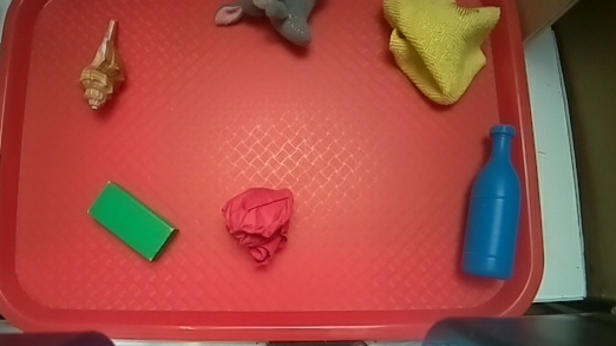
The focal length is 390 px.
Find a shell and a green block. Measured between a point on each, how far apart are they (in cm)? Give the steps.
Shell: at (100, 70), depth ≈ 28.4 cm
Green block: at (132, 221), depth ≈ 28.8 cm
Offset across the image ≈ 11.5 cm
Depth offset = 28.8 - 28.4 = 0.4 cm
Straight-line distance = √(offset across the image² + depth offset²) = √(11.5² + 0.4²) = 11.5 cm
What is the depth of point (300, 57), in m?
0.310
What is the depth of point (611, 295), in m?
0.276
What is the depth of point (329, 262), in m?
0.295
